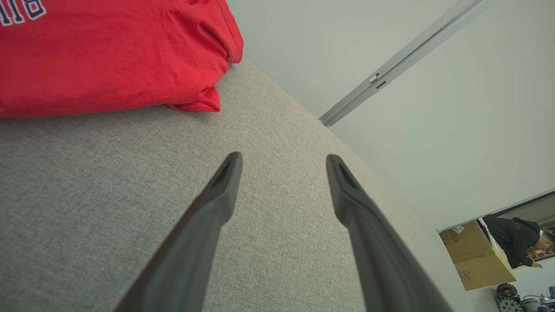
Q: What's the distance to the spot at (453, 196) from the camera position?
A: about 962 millimeters
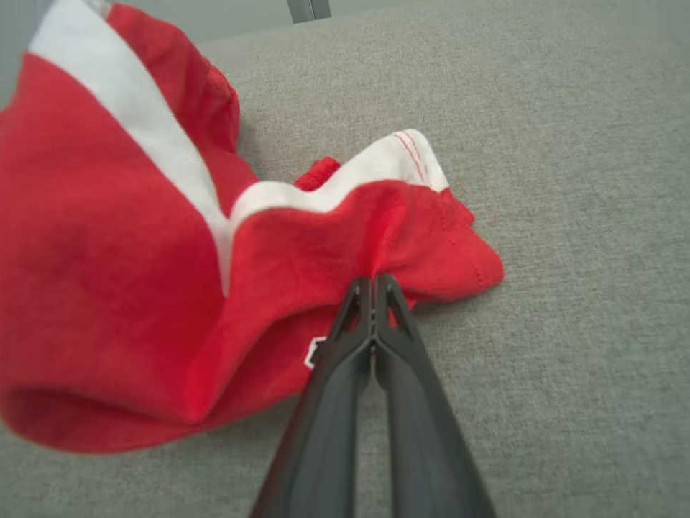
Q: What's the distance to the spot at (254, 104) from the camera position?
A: about 232 millimeters
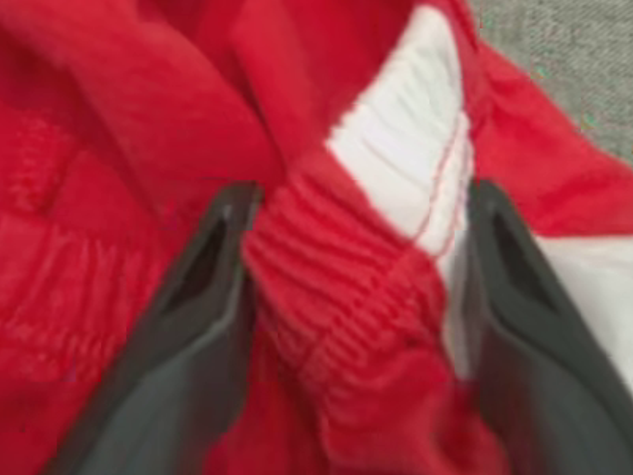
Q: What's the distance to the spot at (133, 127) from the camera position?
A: about 111 millimeters
